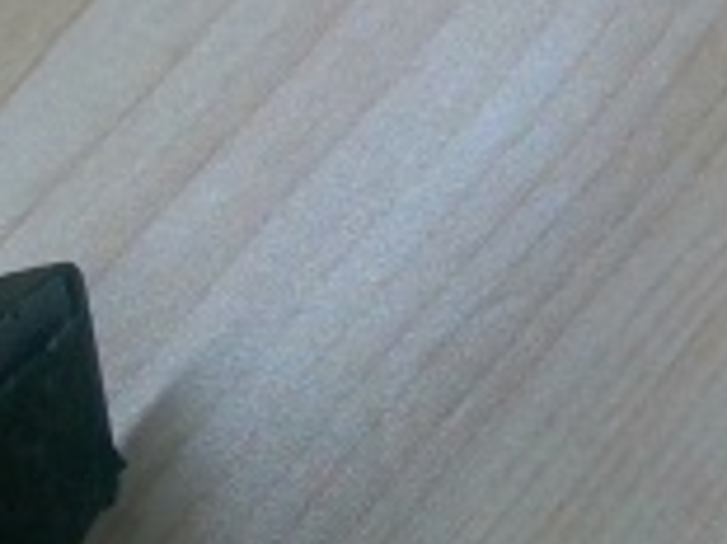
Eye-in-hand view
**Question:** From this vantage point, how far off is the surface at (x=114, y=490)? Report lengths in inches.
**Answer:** 3.9 inches, roughly.

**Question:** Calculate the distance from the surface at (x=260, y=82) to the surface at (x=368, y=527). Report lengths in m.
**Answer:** Looks like 0.051 meters.

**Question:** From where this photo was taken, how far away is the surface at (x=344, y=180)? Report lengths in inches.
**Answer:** Roughly 4.3 inches.

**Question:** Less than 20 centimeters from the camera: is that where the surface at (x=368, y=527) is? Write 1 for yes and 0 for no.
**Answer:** 1

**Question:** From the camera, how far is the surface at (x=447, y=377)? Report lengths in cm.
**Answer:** The depth is 9.9 centimeters.

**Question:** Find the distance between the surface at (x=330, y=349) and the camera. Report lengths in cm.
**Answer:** Maybe 10.2 centimeters.

